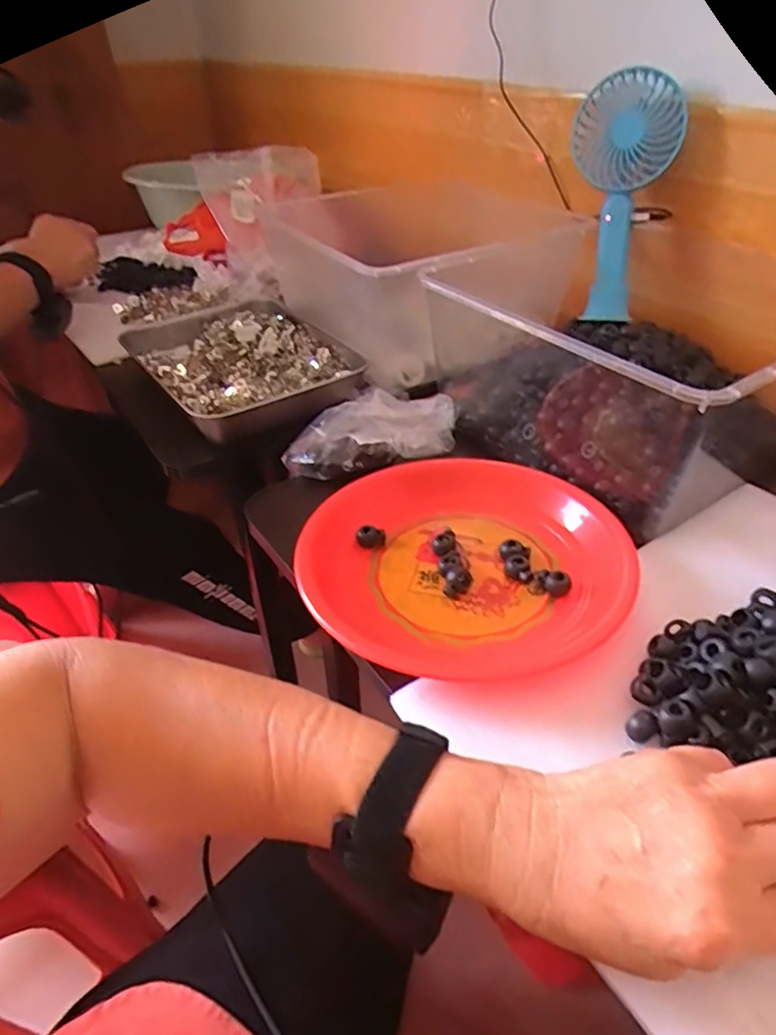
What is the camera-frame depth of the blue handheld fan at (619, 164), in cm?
60.8
